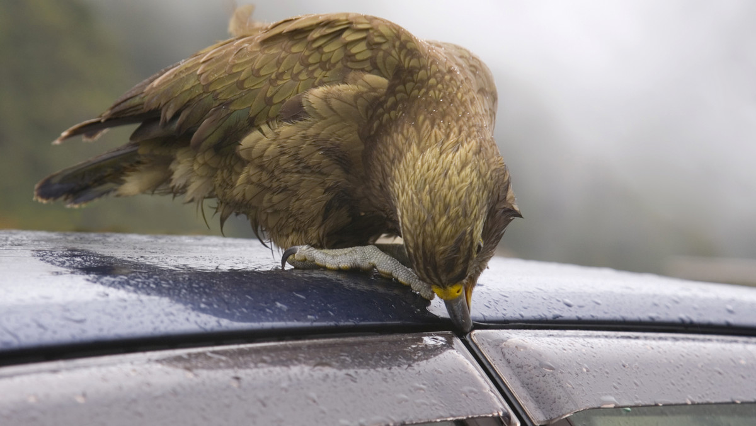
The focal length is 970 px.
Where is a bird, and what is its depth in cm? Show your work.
Pixel: (322, 148)
Edge pixels: (68, 129), (507, 178)
Span in the image = sqrt((507 - 68)**2 + (178 - 129)**2) = 442 px
True span ~ 32.0 cm
Distance = focal length * true span / span in the image = 970 * 32.0 / 442 = 70.2 cm
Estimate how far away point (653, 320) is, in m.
0.54
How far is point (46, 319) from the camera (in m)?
0.43
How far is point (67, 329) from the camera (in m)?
0.43
